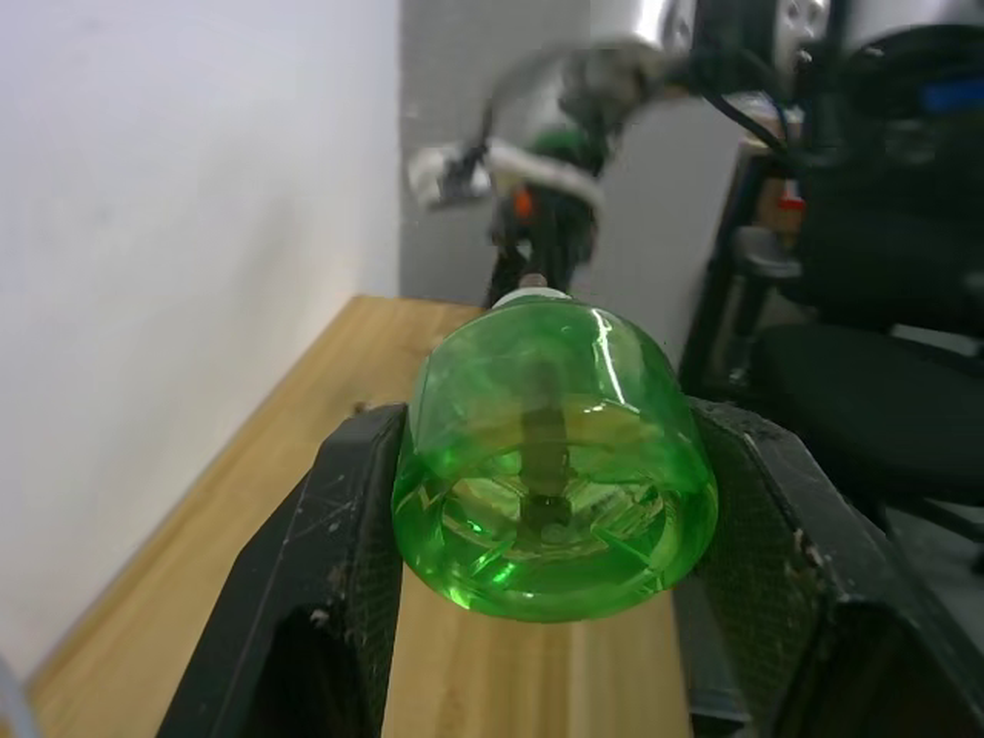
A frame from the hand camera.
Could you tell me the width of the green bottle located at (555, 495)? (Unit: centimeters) 4.1 cm
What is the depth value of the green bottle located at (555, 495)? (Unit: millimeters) 79 mm
